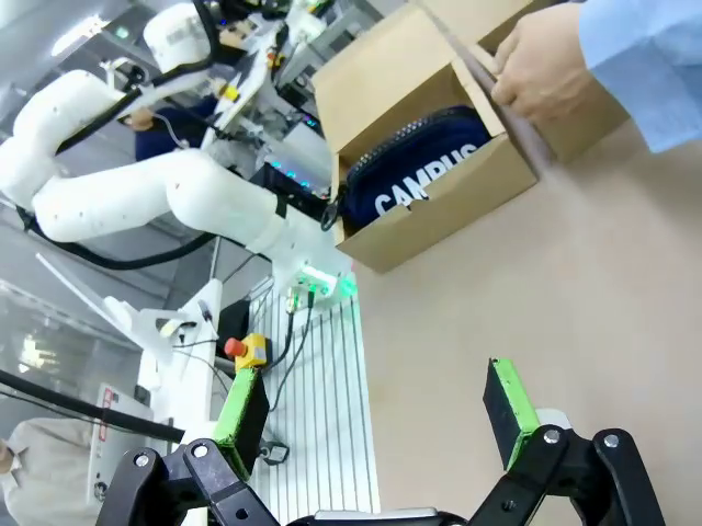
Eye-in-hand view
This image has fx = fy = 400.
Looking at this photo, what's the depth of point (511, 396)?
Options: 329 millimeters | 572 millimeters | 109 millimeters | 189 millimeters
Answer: 109 millimeters
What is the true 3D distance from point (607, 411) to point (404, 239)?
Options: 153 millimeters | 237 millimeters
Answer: 237 millimeters
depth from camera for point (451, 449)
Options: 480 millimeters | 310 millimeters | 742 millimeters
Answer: 310 millimeters
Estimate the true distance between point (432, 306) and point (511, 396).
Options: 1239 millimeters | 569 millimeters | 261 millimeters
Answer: 261 millimeters
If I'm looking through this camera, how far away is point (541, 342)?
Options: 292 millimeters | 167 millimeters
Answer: 292 millimeters
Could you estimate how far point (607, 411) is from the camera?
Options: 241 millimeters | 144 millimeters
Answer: 241 millimeters
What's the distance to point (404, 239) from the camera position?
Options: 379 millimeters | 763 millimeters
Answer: 379 millimeters
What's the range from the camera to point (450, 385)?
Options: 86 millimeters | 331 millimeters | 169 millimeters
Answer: 331 millimeters
